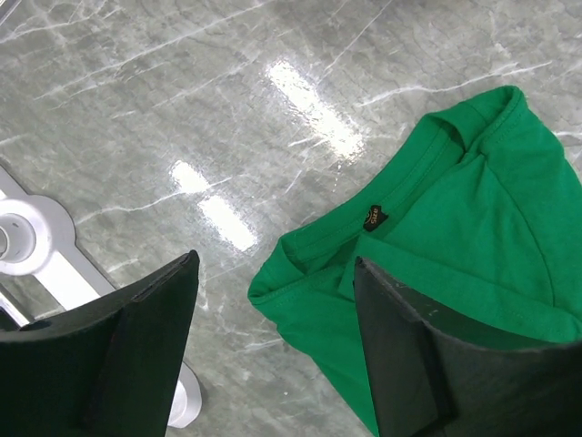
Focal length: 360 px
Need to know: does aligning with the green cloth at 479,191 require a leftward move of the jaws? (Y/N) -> N
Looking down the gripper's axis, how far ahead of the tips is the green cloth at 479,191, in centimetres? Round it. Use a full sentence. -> For the fingertips to be even with the green cloth at 479,191, the arm must advance 9 centimetres.
